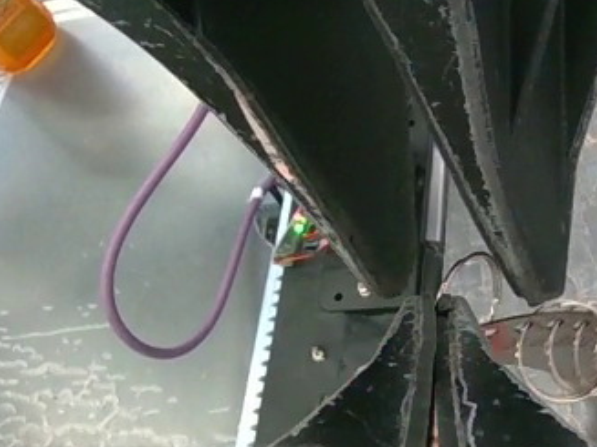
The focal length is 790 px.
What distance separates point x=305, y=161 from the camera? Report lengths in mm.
158 millimeters.
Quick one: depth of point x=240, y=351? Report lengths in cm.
56.0 centimeters.
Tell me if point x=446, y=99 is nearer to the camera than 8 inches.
Yes.
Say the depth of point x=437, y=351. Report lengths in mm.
112 millimeters.
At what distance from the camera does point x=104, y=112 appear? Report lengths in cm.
76.1 centimeters.
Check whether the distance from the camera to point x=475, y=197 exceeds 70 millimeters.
Yes.
